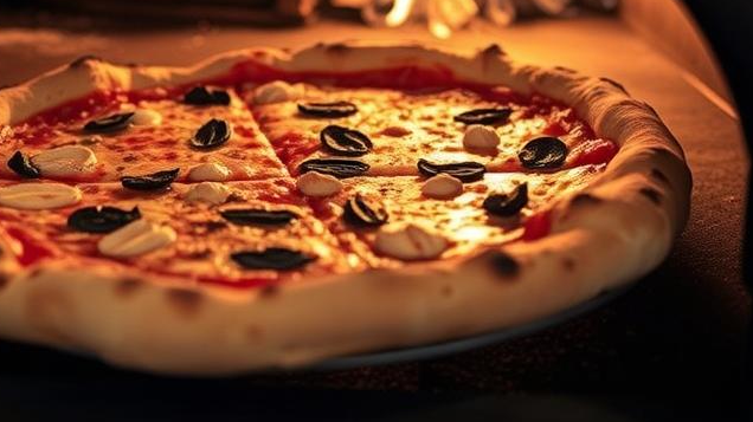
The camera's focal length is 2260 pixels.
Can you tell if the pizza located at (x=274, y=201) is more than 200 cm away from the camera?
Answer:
No
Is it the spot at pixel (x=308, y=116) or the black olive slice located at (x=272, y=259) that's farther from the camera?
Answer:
spot at pixel (x=308, y=116)
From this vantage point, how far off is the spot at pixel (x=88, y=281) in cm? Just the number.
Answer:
72.4
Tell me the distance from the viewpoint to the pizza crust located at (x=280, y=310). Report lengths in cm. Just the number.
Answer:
71.2
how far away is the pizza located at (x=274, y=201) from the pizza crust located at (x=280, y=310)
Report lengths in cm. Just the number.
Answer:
14.3
